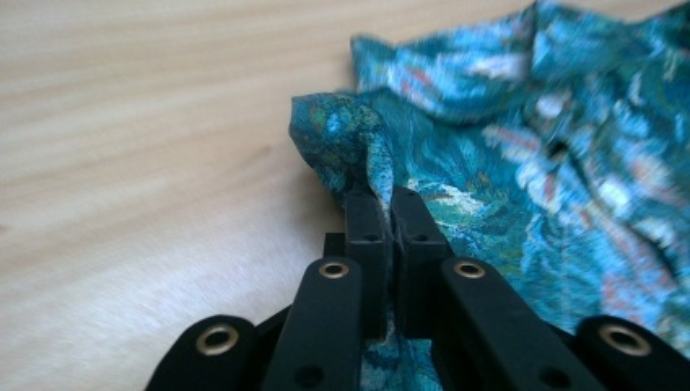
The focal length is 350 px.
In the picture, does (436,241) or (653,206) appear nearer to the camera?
(436,241)

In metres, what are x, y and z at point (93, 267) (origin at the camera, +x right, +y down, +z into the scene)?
(-0.088, 0.025, 0.122)

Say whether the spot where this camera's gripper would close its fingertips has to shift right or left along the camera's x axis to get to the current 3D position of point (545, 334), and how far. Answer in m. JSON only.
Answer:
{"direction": "right", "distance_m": 0.021}

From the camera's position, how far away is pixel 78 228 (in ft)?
0.42

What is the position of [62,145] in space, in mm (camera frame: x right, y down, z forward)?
(-117, -21, 145)

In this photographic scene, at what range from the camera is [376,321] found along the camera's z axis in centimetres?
7.6

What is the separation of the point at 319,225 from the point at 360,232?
61 millimetres

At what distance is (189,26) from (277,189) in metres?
0.12

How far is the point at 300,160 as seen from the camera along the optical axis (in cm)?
15.5

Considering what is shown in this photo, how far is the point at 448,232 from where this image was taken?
0.392ft

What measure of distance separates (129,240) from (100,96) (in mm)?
77

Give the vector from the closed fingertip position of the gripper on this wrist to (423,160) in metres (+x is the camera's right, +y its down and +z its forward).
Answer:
(0.023, -0.022, 0.035)

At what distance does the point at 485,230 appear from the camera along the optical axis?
13.6 centimetres

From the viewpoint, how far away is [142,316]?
0.381ft

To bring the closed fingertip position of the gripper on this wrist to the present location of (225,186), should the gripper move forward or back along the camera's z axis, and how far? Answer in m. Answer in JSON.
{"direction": "forward", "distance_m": 0.031}

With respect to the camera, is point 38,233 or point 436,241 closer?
point 436,241

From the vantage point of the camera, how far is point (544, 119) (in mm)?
174

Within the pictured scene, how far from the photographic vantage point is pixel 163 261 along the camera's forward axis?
126mm

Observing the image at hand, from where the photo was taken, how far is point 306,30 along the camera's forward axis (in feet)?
0.67

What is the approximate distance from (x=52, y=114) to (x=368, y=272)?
161 mm

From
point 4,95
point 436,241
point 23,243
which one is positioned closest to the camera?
point 436,241

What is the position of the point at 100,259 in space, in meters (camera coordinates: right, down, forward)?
(-0.087, 0.022, 0.124)

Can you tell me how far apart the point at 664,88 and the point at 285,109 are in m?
0.22

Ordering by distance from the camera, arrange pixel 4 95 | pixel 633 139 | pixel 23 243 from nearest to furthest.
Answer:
pixel 23 243 → pixel 4 95 → pixel 633 139

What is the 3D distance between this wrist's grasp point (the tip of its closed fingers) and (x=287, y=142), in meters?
0.07

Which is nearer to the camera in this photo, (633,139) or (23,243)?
(23,243)
